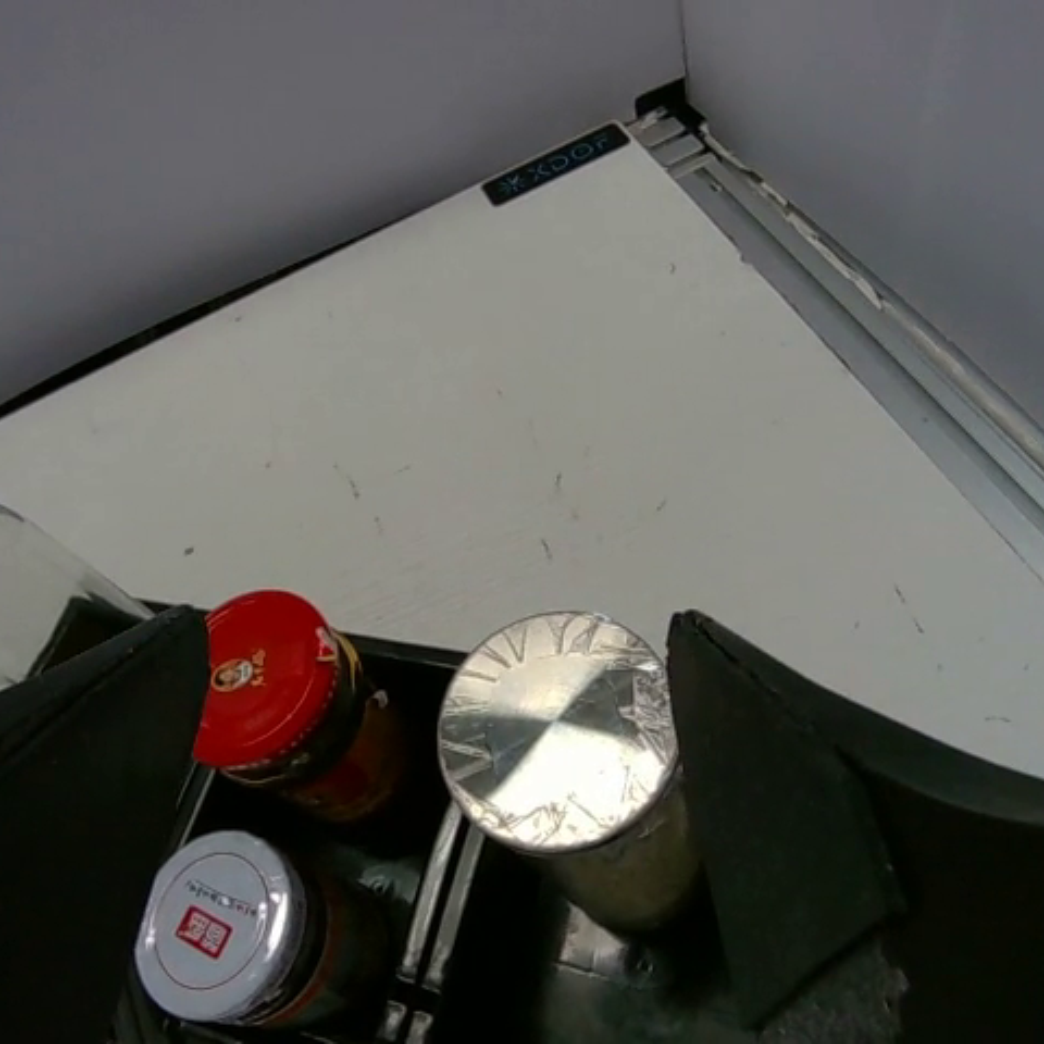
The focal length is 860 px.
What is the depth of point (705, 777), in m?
0.125
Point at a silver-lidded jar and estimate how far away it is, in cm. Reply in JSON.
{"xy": [555, 729], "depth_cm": 23.2}
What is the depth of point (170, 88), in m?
0.562
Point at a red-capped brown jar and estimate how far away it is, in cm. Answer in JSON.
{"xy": [294, 723], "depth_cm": 27.9}
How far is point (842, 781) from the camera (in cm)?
8.0
